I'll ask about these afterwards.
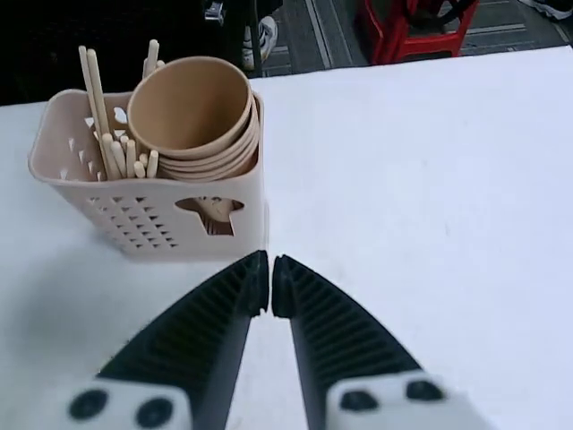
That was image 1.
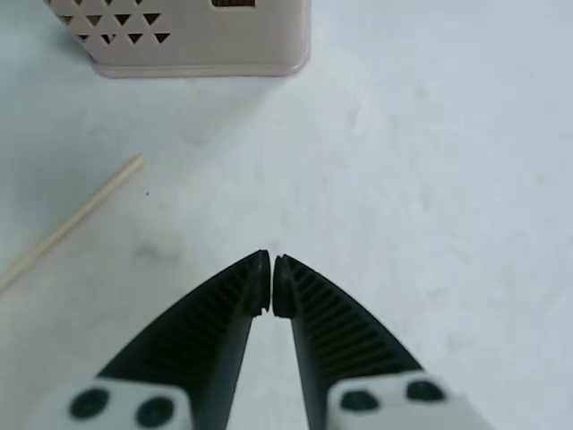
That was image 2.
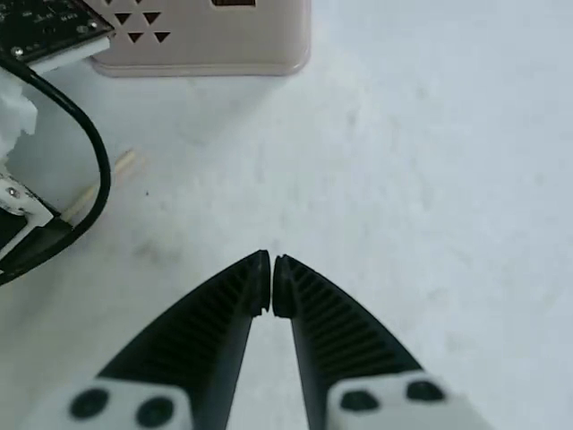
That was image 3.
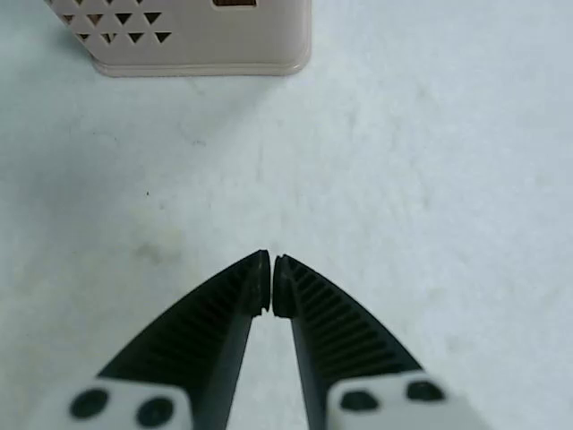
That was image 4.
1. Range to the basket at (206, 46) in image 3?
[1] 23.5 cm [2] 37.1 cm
1
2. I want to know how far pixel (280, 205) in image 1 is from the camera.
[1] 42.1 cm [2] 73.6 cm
1
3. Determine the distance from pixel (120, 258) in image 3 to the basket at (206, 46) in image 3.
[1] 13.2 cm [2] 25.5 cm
1
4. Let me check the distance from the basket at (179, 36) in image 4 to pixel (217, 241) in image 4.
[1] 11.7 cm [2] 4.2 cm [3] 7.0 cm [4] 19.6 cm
1
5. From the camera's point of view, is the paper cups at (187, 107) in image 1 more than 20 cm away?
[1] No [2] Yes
2
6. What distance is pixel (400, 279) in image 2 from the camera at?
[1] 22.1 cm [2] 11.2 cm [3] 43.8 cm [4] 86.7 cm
1
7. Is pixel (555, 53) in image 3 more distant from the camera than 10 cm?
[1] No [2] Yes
2
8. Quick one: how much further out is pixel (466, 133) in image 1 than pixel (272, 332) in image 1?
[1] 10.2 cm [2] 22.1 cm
1
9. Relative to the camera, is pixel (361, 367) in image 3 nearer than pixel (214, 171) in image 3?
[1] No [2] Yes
2
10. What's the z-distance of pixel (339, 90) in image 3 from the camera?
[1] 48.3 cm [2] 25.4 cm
2
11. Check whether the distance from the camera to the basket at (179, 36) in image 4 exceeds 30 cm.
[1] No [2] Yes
1
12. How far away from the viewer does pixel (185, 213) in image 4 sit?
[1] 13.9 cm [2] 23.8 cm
2
